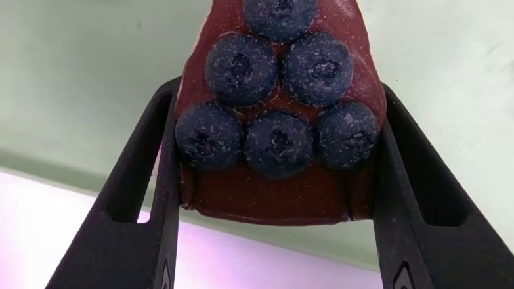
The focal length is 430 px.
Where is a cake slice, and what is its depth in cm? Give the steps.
Position in the image: (279, 112)
Endpoints: (194, 47), (368, 47)
Size in the image = 368 - 194 = 174 px
Real size ≈ 4.2 cm
Distance from the camera = focal length × real size / size in the image = 430 × 4.2 / 174 = 10.4 cm
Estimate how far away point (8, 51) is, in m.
0.215
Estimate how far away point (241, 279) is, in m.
0.226
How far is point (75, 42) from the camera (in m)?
0.213
